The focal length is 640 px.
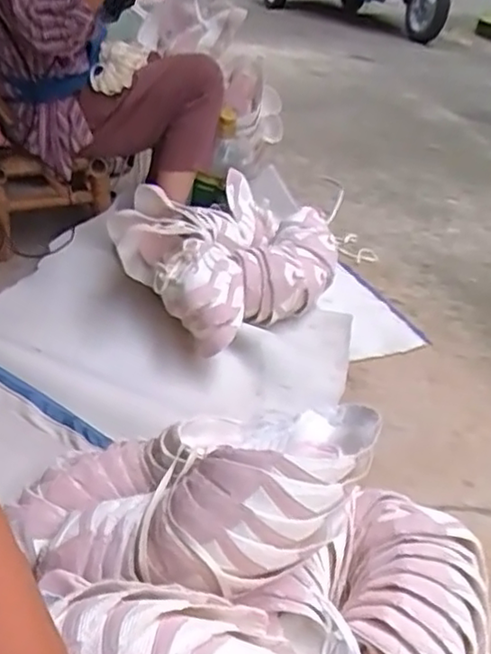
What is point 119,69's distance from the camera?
53.03 inches

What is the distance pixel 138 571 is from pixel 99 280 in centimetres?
95.5

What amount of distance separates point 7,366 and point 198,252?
0.42m

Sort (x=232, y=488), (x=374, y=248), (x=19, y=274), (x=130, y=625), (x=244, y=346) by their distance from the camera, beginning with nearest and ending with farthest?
(x=130, y=625) → (x=232, y=488) → (x=244, y=346) → (x=19, y=274) → (x=374, y=248)

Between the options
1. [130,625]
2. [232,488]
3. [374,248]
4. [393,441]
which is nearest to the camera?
[130,625]

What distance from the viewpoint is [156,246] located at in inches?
51.49

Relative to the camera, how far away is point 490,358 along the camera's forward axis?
141.3 centimetres

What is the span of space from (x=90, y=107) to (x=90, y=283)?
0.37 m

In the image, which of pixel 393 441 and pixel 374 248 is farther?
pixel 374 248

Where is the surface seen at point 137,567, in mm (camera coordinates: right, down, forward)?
(-112, 248, 630)

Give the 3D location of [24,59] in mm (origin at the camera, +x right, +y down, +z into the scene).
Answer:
(-444, -529, 1310)

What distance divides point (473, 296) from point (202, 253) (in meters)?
0.74

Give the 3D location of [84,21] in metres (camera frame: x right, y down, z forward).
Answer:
(-0.297, -0.546, 1.209)

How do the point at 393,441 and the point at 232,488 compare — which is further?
the point at 393,441

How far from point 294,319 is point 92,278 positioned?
47.0 centimetres

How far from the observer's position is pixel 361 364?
1324 millimetres

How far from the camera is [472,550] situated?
777 mm

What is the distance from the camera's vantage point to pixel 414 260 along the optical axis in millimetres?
1761

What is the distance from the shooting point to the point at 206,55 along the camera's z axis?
1.48 m

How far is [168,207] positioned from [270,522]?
889 mm

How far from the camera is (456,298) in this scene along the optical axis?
5.362 feet

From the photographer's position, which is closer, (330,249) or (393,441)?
(393,441)

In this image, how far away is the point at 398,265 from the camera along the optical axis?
1.75m
